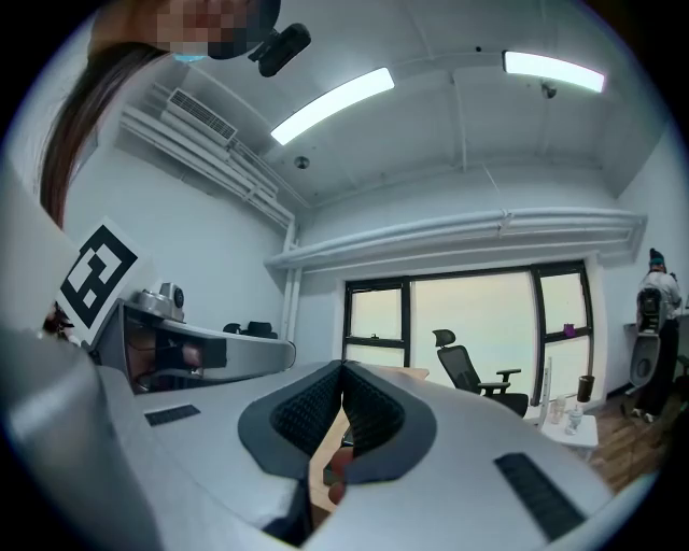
Say the depth of the spot at (465,158).
Answer:
1.48 m
Does the camera see the spot at (373,306) from a shorter distance than the spot at (424,363)? Yes or no?
Answer:
no
Give me the difference in range between the spot at (314,221) and the spot at (395,315), the first being farther.
Answer:
0.57 m
Give the depth of the spot at (322,298) relative to the camera.
Answer:
2.33 m
Depth to the spot at (327,252), please.
Answer:
1.97 m
Could you tell me how far apart the spot at (327,252) and the spot at (373,306) really are?
Answer:
1.01 m
